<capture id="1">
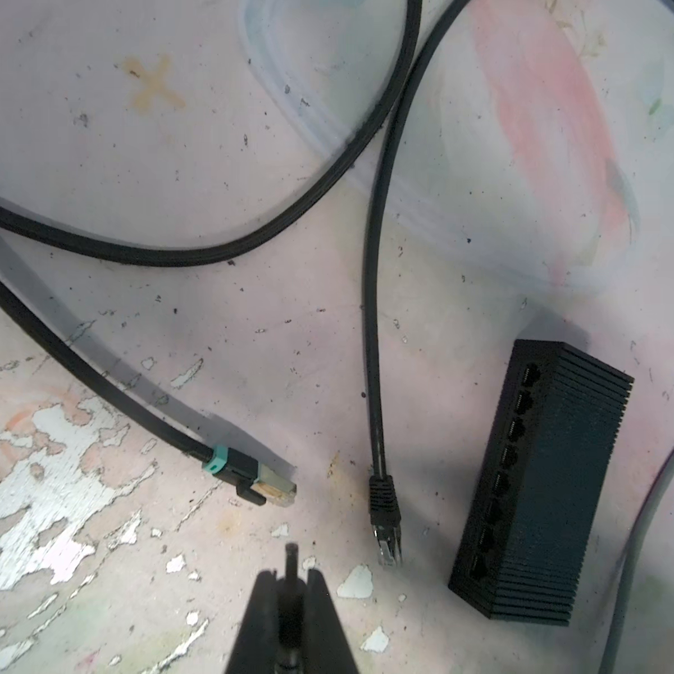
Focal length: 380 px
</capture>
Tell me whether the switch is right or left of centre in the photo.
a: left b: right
b
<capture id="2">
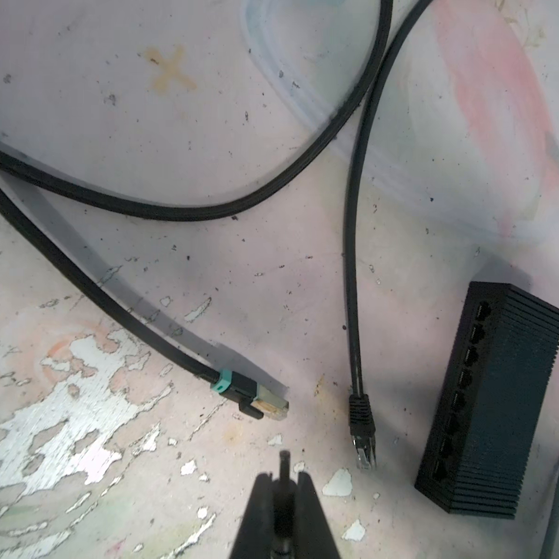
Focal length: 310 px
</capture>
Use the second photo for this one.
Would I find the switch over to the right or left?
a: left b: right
b
